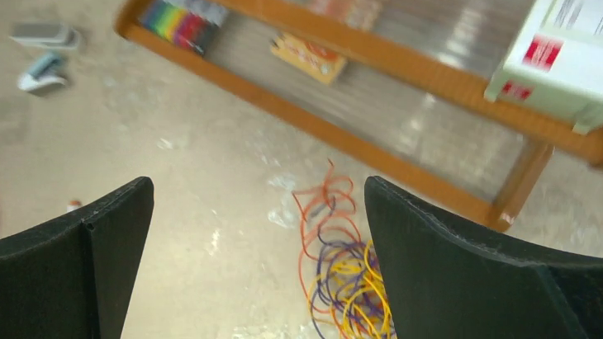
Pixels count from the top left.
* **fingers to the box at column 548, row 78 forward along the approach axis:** 0.051 metres
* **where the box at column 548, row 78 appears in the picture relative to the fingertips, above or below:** above
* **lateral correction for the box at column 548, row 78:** right
